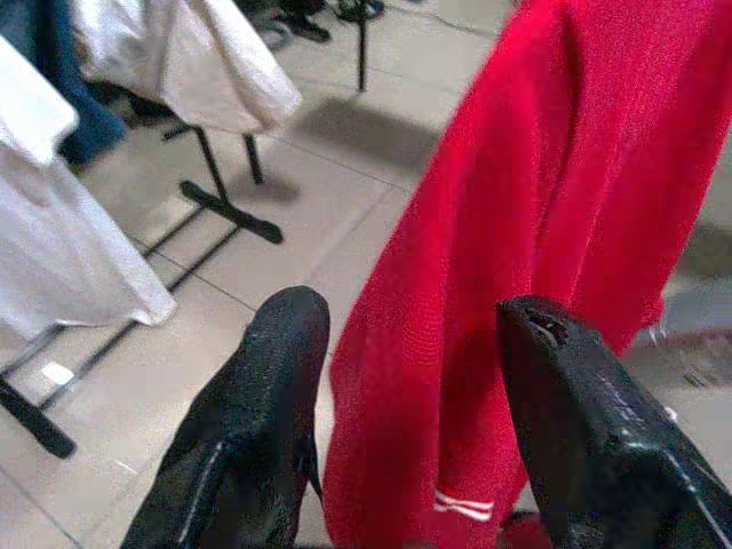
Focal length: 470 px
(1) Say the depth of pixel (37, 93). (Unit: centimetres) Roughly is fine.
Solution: Roughly 64 centimetres
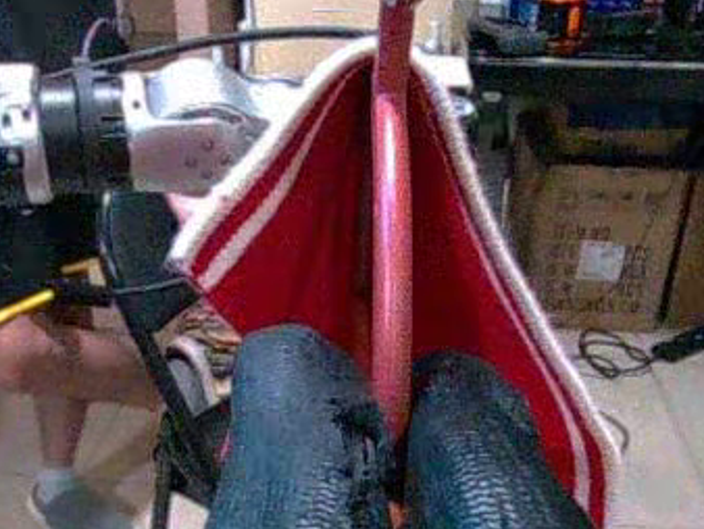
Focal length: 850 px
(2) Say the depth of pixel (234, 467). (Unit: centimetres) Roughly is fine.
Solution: Roughly 7 centimetres
